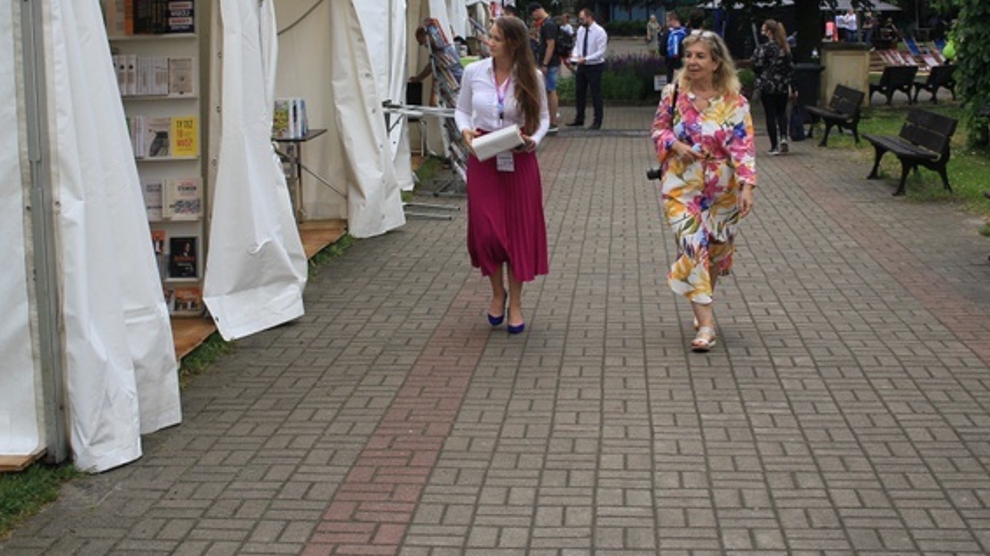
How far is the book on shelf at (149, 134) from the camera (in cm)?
796.9
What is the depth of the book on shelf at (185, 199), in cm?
797.7
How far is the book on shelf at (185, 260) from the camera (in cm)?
806.2
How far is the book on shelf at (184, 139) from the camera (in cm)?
796.1
